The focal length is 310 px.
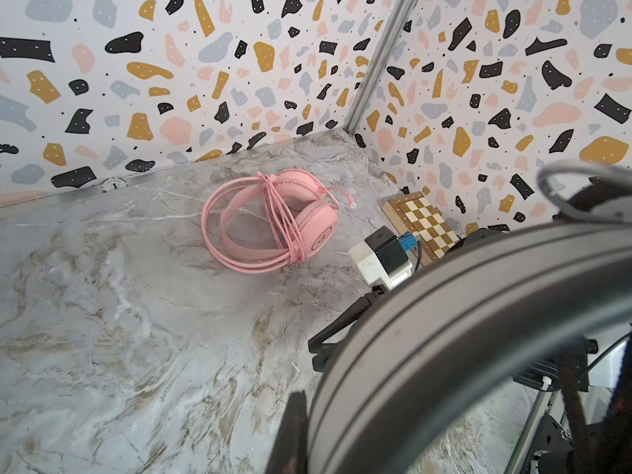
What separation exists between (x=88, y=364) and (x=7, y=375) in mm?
75

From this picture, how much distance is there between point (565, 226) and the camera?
61 millimetres

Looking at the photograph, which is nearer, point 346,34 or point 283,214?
point 283,214

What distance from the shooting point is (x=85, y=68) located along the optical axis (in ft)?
1.38

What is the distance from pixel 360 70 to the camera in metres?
0.79

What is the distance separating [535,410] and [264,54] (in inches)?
30.67

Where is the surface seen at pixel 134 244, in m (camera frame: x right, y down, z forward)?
(-0.278, 0.011, 0.488)

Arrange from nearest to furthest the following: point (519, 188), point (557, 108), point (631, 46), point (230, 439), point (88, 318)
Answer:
point (230, 439) → point (88, 318) → point (631, 46) → point (557, 108) → point (519, 188)

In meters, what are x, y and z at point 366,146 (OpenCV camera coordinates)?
(0.152, -0.248, 0.913)

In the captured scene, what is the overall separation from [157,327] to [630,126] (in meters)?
0.82

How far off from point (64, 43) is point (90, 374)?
378 mm

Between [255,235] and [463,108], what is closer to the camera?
[255,235]

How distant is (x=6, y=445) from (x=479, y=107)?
89.1 cm

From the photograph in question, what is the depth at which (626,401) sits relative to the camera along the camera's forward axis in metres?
0.09

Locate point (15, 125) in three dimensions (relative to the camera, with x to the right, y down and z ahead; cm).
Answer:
(-39.2, -13.7, 41.6)

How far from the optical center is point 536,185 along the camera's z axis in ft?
2.13

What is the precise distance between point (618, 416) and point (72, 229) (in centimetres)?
59.3

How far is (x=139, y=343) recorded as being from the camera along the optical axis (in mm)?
415

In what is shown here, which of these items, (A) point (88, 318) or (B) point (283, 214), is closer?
(A) point (88, 318)

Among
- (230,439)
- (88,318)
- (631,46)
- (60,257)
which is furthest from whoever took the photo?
(631,46)

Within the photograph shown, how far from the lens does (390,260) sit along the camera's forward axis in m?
0.29

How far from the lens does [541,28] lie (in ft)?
1.85

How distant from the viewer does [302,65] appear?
0.66 m
